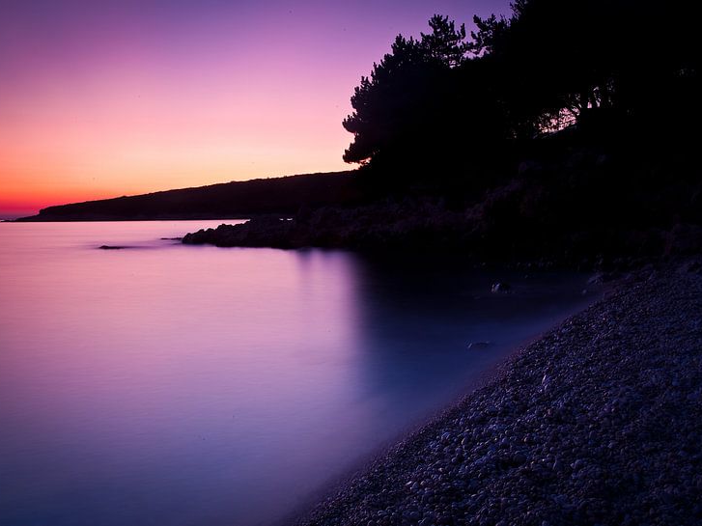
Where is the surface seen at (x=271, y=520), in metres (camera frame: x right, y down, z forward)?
(-0.51, 1.65, 3.65)

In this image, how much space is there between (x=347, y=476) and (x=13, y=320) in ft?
33.1

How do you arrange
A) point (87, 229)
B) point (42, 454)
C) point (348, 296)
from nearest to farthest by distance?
point (42, 454) → point (348, 296) → point (87, 229)

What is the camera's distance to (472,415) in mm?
4409

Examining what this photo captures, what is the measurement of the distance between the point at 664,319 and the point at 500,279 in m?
7.52

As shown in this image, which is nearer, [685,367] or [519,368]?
[685,367]

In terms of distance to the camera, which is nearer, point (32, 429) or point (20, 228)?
point (32, 429)

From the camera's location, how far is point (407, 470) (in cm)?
369

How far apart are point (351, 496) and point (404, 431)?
1.39 meters

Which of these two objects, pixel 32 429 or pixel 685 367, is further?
pixel 32 429

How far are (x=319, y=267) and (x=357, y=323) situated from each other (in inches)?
352

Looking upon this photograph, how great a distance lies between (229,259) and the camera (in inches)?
905

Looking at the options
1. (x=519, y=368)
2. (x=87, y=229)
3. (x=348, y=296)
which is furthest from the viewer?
(x=87, y=229)

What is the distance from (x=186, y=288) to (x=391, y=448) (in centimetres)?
1230

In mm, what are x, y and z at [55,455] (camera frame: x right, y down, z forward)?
(-2476, 1610, 4781)

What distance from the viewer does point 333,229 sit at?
25.9 meters

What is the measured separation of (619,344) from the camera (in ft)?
17.7

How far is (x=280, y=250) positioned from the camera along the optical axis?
25.9 metres

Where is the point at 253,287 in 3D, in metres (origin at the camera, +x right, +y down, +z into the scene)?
(-2.67, 0.66, 15.66)

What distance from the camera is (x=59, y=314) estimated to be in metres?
12.2

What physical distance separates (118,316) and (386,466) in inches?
373

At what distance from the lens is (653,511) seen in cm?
256

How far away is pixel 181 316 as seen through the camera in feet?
38.3
